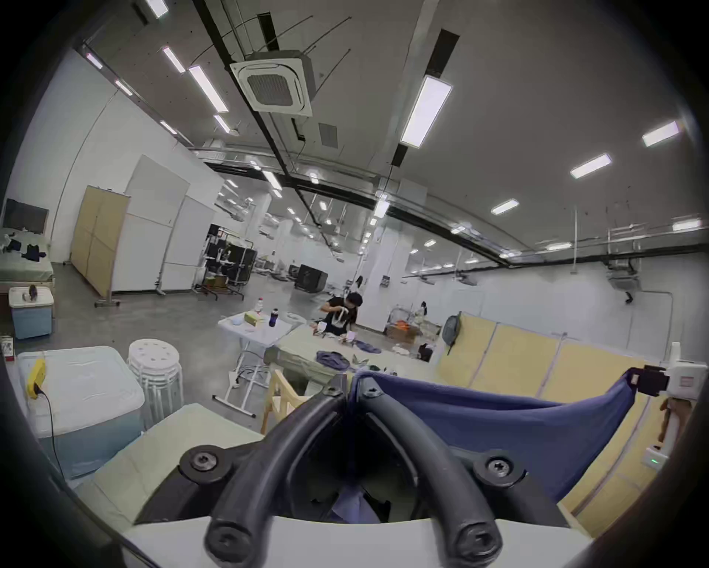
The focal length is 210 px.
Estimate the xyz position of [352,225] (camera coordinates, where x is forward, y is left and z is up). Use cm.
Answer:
(805.3, 9.5, 236.0)

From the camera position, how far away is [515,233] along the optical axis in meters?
6.62

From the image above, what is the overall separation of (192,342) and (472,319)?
3728 mm

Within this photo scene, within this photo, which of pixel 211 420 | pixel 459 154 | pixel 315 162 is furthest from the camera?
pixel 315 162

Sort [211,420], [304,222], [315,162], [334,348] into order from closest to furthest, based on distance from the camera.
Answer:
[211,420], [334,348], [315,162], [304,222]

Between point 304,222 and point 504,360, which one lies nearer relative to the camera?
point 504,360

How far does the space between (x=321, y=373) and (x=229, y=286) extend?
5.25 meters

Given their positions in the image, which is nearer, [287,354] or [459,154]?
[287,354]

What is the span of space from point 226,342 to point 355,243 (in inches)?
251.05

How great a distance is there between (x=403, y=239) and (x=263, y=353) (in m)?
5.92

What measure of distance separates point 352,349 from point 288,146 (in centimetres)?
730.0

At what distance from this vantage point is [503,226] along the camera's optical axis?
21.719 feet

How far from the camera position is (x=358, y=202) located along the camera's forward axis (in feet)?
19.57

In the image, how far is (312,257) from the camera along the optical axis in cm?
799.7

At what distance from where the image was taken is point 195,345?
1.99 metres

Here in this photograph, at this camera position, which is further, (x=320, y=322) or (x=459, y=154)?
(x=459, y=154)

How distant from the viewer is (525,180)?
390.1cm

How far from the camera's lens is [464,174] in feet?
16.62

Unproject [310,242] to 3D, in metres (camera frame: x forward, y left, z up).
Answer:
(7.963, 1.716, 1.647)

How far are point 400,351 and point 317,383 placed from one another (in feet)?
6.44

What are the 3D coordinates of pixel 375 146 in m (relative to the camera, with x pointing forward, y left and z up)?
(5.186, -0.598, 3.983)

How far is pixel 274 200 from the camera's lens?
757.6cm

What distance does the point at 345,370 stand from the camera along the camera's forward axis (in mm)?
1813
